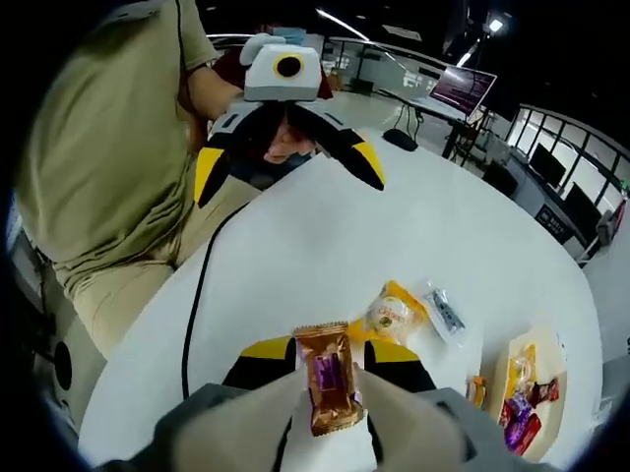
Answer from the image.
Please report the distance between the lens and the brown-and-purple foil snack packet near (x=328, y=379).
Answer: approximately 0.110 meters
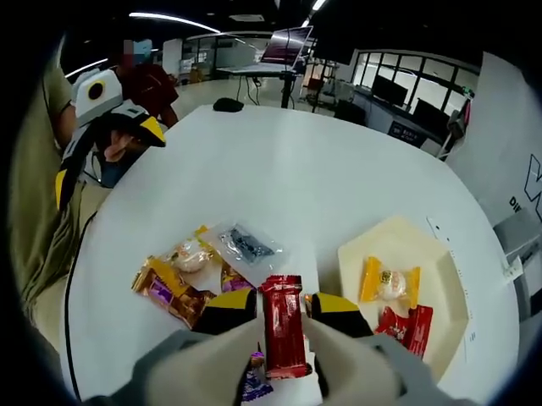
Please report the distance between the lens and the surface at (x=386, y=162).
Answer: approximately 0.374 meters
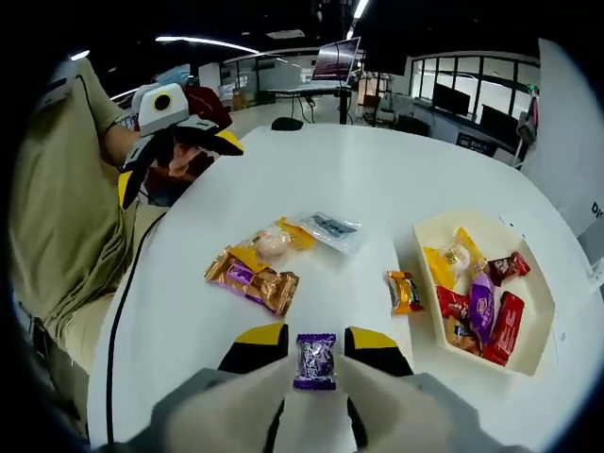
Please report the distance between the lens and the small purple wrapped candy near (x=315, y=360).
Answer: approximately 0.118 meters
